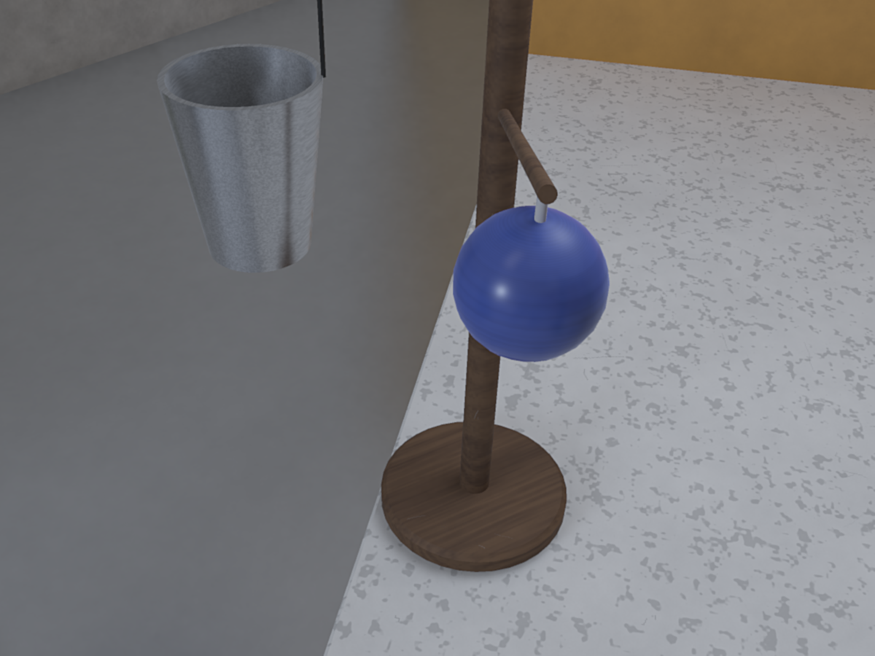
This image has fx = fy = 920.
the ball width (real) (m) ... 0.041
